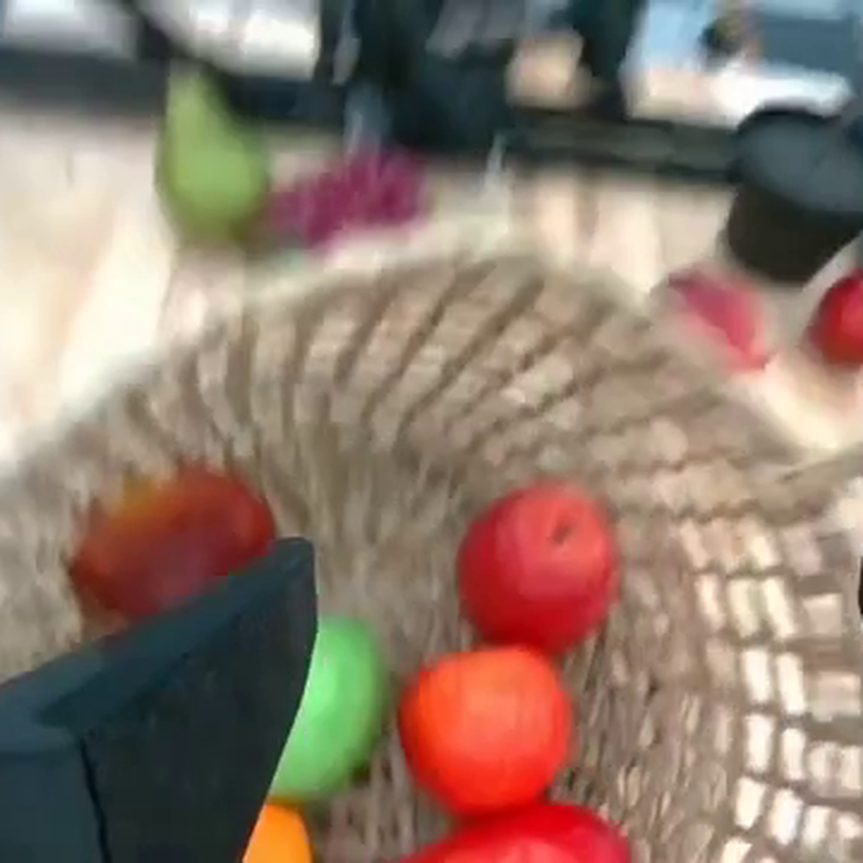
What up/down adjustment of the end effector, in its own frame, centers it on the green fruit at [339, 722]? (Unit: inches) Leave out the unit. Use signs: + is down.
6.0

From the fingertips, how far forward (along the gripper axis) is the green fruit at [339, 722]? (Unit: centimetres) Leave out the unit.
14.5

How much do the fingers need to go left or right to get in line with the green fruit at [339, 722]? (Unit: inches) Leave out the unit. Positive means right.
-3.3

